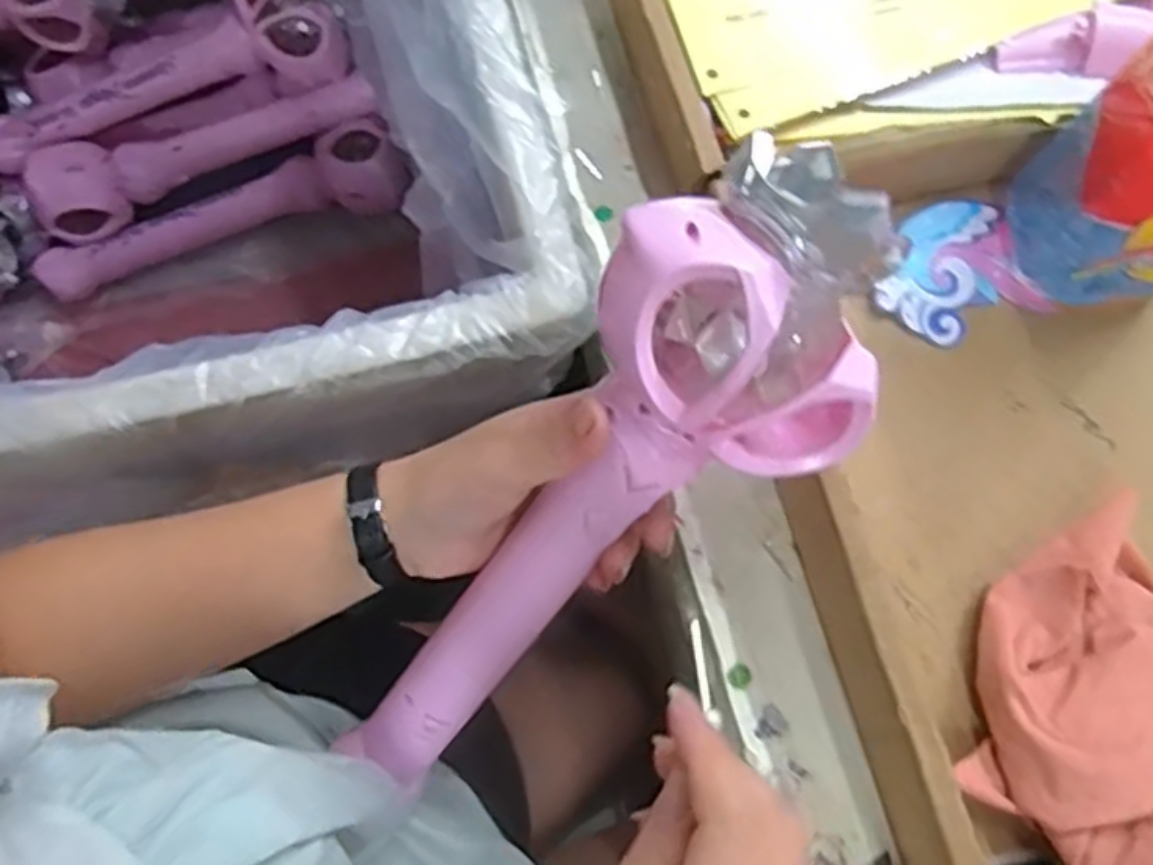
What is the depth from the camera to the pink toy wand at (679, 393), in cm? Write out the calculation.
Edges: (766, 133), (407, 786)
Real span across the view ≈ 29.6 cm
Apparent span = √((766 − 407)² + (786 − 133)²) = 745 px
Focal length ≈ 950 px
Depth = focal length × real span / apparent span = 950 × 29.6 / 745 = 37.7 cm
